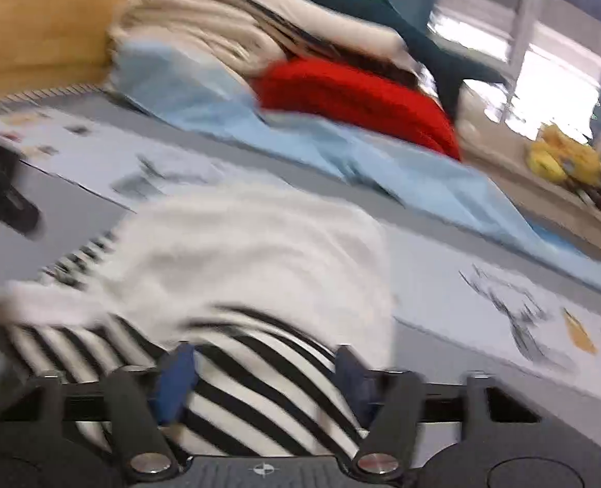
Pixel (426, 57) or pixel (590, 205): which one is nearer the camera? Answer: pixel (426, 57)
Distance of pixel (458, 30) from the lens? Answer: 207.3 centimeters
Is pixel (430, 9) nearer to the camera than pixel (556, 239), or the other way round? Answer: pixel (556, 239)
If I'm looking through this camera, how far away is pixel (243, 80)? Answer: 105.5 centimeters
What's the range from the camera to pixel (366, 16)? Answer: 108.0 centimeters
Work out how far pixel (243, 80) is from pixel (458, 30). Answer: 180.5 centimeters
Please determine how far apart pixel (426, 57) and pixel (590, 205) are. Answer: 94.4 centimeters
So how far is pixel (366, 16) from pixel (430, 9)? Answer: 112.9 centimeters
